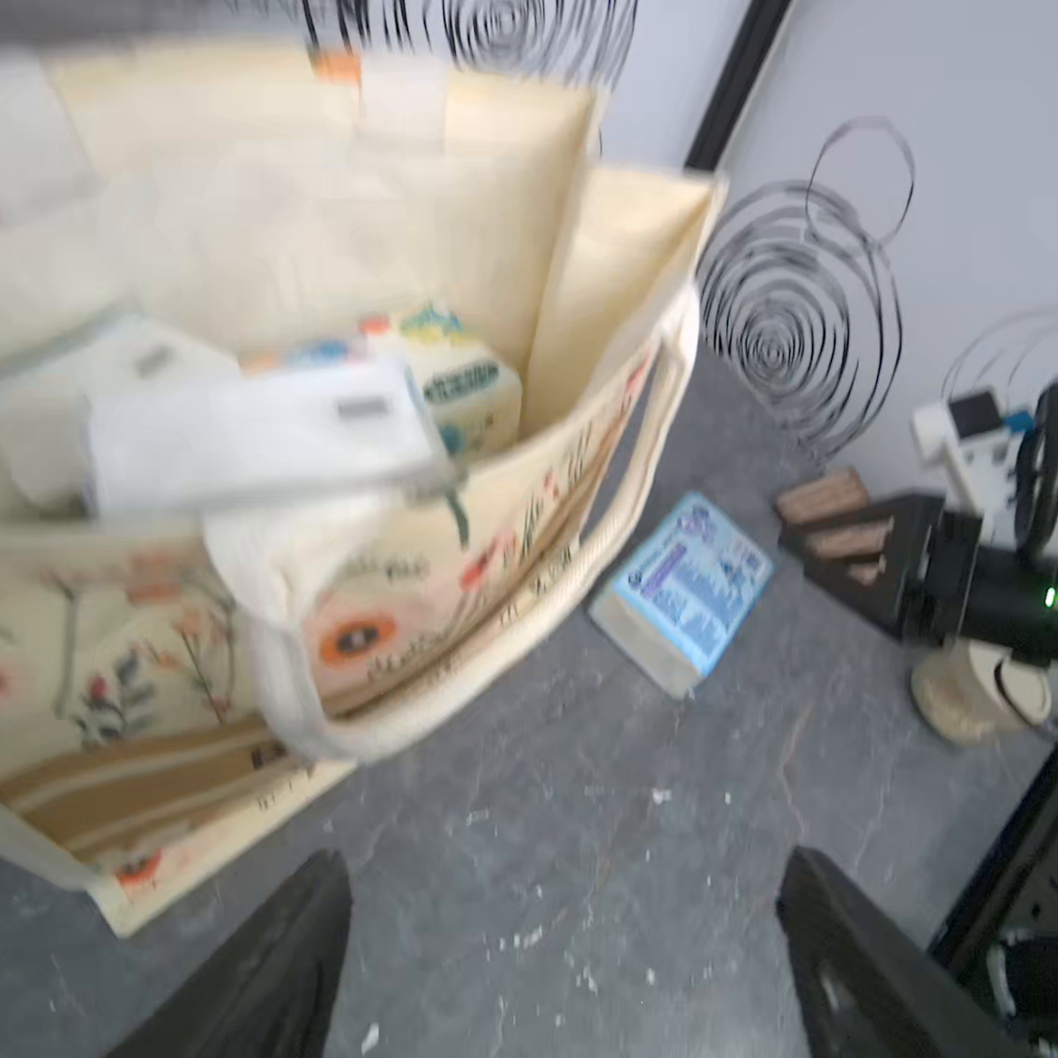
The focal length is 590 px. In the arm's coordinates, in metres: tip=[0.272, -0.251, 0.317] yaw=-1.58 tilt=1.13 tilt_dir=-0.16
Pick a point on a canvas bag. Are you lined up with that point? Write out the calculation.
Canvas bag: at (32, 670)
Where the gripper would land, going straight down: (402, 968)
Gap right in the image ≈ -0.123 m
Gap up in the image ≈ 0.050 m
Image right, in the arm's axes = (cos(yaw), sin(yaw)) = (cos(-1.58), sin(-1.58)) = (-0.009, -1.000)
Image up, in the arm's axes = (-sin(yaw), cos(yaw)) = (1.000, -0.009)
Move = gap right * image right + gap up * image up = -0.123 * (-0.009, -1.000) + 0.050 * (1.000, -0.009) = (0.051, 0.123) m
Goal = tip + move = (0.272, -0.251) + (0.051, 0.123) = (0.323, -0.128) m
Length of the move = sqrt(0.051^2 + 0.123^2) = 0.133 m
Lined up (within 0.02 m)? 0.133 >= 0.02, so no
